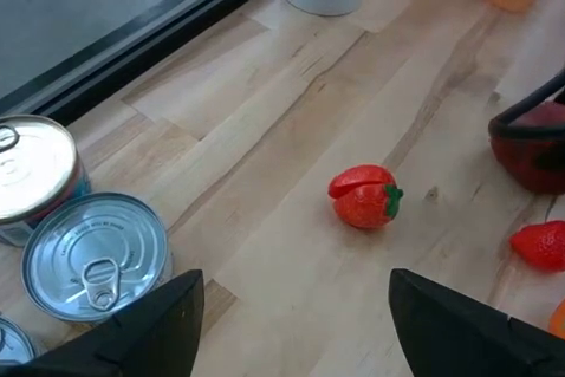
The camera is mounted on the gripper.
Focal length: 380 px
Turn this photo 90° to the right: does the strawberry seen at 551,244 end up above or below the small red tomato seen at 364,190? below
Would shifting the strawberry seen at 551,244 a little to the left in the picture bring it closer to the small red tomato seen at 364,190 there? yes
